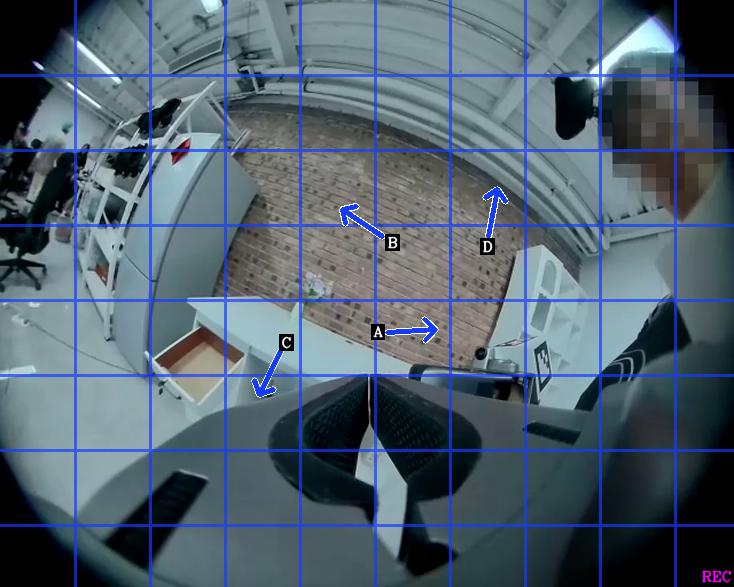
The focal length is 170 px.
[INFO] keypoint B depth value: 1.3 m
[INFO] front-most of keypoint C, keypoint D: keypoint C
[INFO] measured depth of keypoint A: 1.3 m
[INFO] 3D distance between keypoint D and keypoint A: 1.5 m
